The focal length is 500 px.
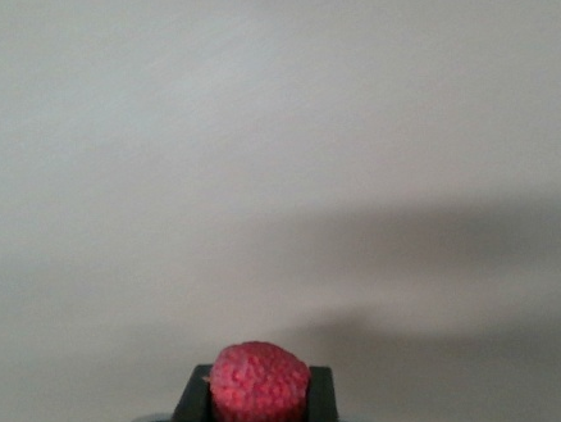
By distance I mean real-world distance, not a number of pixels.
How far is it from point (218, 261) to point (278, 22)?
0.103 metres

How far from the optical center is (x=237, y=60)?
207mm

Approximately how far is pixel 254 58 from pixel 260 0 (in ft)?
0.076

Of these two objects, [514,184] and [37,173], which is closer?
[514,184]

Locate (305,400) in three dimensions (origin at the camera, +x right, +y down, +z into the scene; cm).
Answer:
(0.7, 5.3, 13.7)

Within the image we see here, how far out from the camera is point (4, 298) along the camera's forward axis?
0.771 feet

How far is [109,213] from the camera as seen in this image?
22.3cm

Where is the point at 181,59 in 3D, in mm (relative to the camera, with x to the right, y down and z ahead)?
(-42, -64, 210)

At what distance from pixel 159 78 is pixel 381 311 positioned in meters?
0.137

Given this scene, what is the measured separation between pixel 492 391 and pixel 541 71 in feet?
0.440

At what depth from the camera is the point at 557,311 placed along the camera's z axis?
0.200 m

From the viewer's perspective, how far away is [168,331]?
0.226 m

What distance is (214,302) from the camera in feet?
0.724

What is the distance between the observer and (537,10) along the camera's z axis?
0.189 meters

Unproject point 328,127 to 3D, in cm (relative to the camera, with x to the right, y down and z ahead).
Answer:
(2.0, -3.4, 20.5)

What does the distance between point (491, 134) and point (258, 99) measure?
96mm

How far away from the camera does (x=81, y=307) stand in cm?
23.0

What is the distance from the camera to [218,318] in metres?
0.221

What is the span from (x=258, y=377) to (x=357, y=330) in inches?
3.46

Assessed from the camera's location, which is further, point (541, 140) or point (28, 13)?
point (28, 13)
